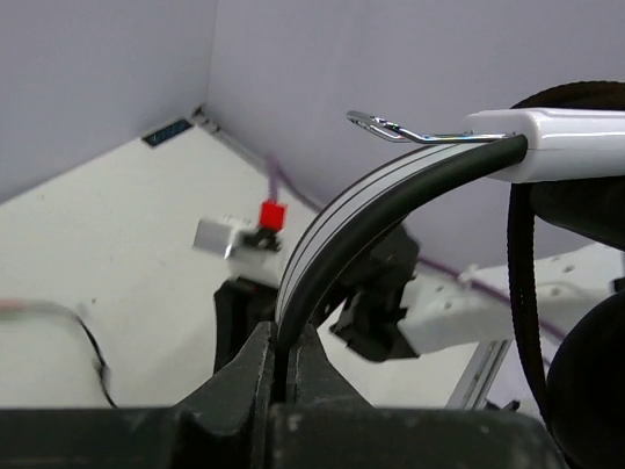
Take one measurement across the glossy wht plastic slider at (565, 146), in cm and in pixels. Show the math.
True span ≈ 1.6 cm
Opposite edges: (564, 109), (567, 179)
Span in pixels = √((567 − 564)² + (179 − 109)²) = 70 px
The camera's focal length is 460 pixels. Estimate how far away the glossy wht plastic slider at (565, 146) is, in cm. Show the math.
Distance = focal length × true span / span in pixels = 460 × 1.6 / 70 = 10.5 cm
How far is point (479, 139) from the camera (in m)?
0.109
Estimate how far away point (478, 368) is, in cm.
75.7
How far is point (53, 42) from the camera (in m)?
0.584
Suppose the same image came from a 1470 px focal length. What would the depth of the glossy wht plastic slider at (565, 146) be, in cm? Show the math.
Distance = focal length × true span / span in pixels = 1470 × 1.6 / 70 = 33.6 cm
